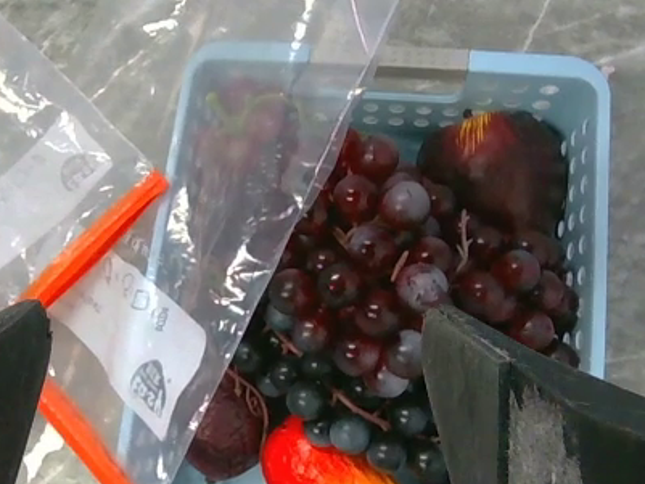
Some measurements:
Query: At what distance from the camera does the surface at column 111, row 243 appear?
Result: 31.7 centimetres.
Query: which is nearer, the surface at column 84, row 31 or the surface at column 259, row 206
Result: The surface at column 259, row 206.
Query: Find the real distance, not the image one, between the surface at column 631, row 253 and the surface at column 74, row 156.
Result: 31.7 centimetres.
